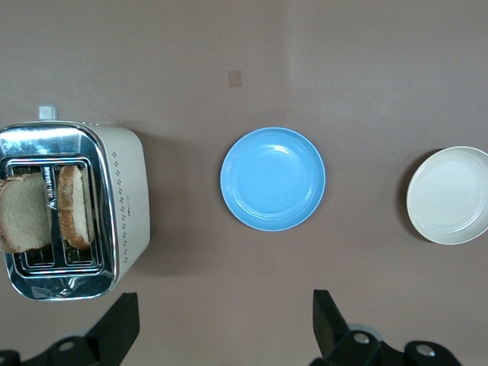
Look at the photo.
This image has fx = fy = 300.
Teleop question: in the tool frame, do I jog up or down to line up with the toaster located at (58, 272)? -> In the gripper's frame, the vertical direction toward the toaster located at (58, 272) is down.
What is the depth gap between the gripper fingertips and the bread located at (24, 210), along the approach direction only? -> Looks like 21.6 centimetres.
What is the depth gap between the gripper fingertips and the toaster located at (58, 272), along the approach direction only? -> Looks like 23.8 centimetres.
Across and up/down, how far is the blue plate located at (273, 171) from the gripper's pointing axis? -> Go 6.1 centimetres to the right and 5.5 centimetres up.
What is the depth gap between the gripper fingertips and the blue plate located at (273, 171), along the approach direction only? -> Looks like 41.5 centimetres.
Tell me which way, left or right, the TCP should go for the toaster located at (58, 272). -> Left, no doubt.
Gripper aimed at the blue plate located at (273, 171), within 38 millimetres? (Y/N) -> N.
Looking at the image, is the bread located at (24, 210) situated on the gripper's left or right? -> Left for the bread located at (24, 210).
